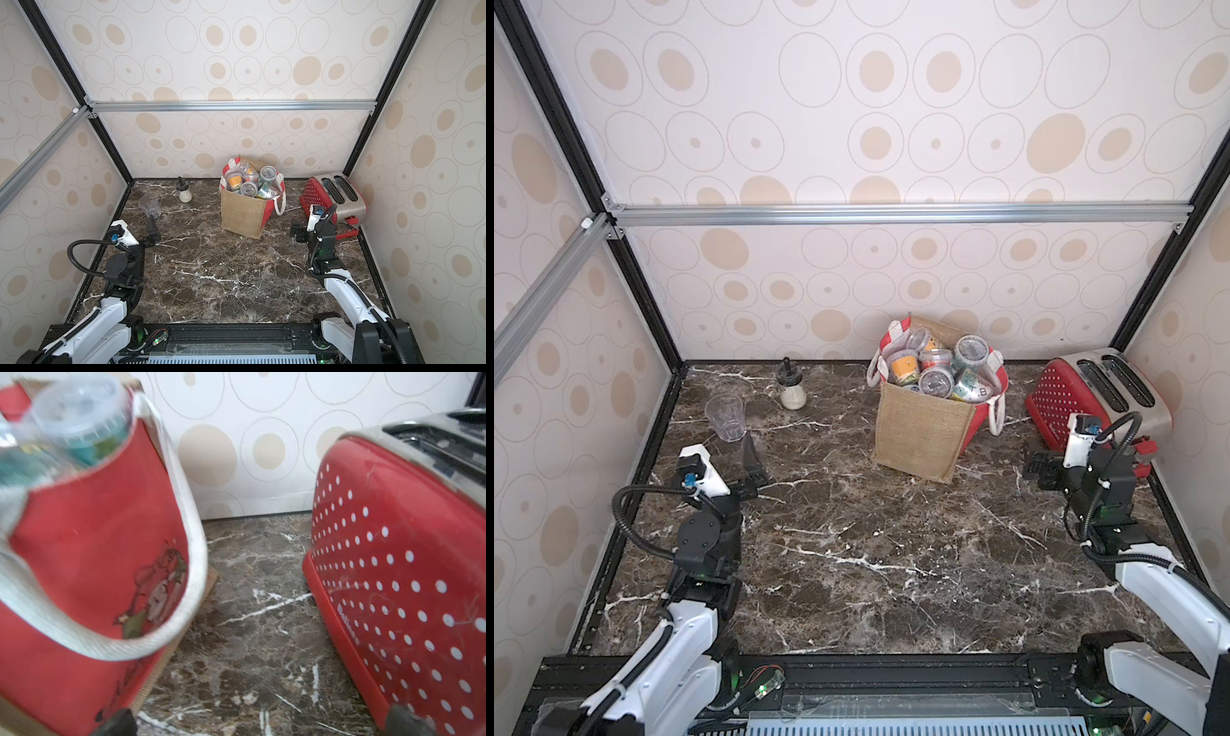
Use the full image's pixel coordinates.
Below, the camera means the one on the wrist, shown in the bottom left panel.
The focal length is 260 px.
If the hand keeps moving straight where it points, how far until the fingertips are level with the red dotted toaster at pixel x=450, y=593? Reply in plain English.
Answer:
51 mm ahead.
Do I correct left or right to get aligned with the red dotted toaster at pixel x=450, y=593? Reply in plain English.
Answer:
Hmm, right.
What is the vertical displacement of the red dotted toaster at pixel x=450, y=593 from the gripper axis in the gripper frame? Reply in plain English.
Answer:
Moving 21 mm up aligns it.
